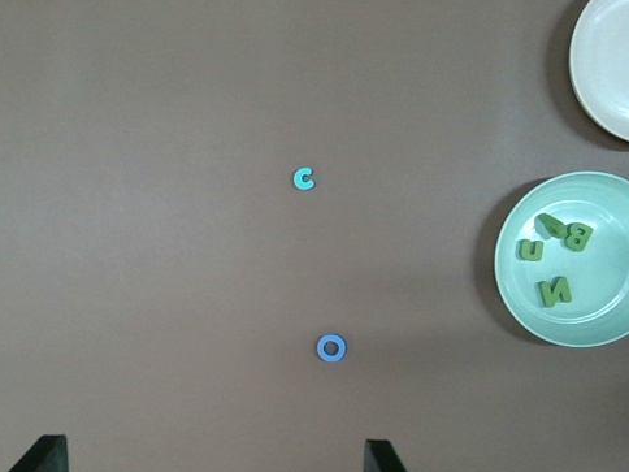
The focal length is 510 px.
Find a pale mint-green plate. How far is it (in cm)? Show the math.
Position in the image: (612, 277)
Opposite edges: (577, 172), (577, 346)
Span in the image = 346 - 172 = 174 px
Physical span ~ 19.9 cm
Distance from the camera = focal length * physical span / span in the image = 510 * 19.9 / 174 = 58.3 cm
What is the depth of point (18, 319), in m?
0.614
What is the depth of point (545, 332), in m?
0.579
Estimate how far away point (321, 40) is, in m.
0.585
